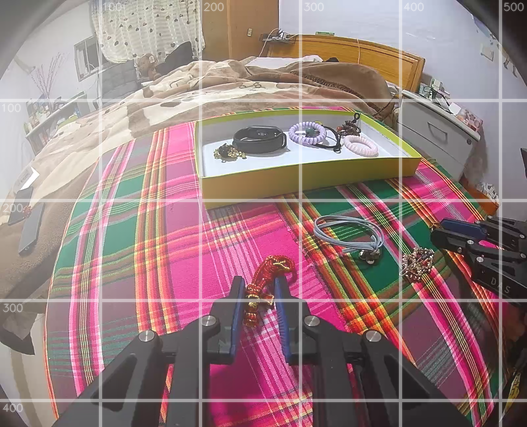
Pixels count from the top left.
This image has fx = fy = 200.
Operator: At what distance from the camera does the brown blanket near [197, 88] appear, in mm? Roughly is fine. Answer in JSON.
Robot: {"answer_mm": 782}
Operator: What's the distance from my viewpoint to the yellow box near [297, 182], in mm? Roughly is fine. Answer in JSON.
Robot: {"answer_mm": 177}
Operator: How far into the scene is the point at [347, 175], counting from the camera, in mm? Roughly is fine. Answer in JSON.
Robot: {"answer_mm": 186}
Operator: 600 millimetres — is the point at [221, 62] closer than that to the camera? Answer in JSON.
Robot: {"answer": false}
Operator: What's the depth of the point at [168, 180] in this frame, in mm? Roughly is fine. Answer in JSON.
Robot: {"answer_mm": 203}
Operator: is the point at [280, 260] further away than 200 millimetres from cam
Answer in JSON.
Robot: {"answer": false}
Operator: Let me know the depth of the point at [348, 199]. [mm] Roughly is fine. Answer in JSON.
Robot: {"answer_mm": 182}
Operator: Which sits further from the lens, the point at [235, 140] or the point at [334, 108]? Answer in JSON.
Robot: {"answer": "point at [334, 108]"}
